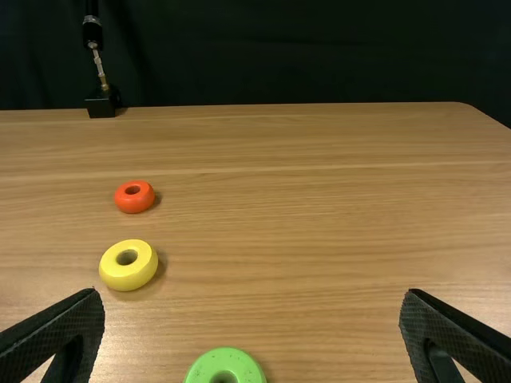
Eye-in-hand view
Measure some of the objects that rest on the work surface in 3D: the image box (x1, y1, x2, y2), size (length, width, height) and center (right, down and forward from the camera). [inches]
- yellow ring: [99, 239, 158, 291]; [1.8, 1.7, 0.9]; [-4.3, 2.6, 10.6] in

